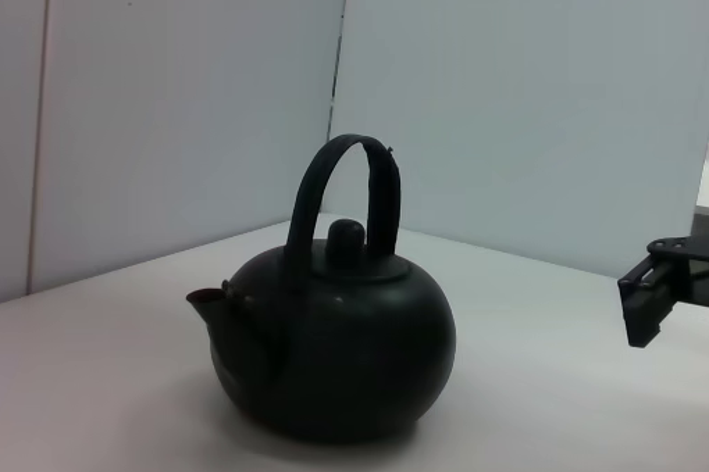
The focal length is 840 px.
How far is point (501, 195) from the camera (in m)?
0.896
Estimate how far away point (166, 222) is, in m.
0.724
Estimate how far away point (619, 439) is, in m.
0.490
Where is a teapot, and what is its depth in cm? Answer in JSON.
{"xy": [332, 351], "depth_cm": 41.2}
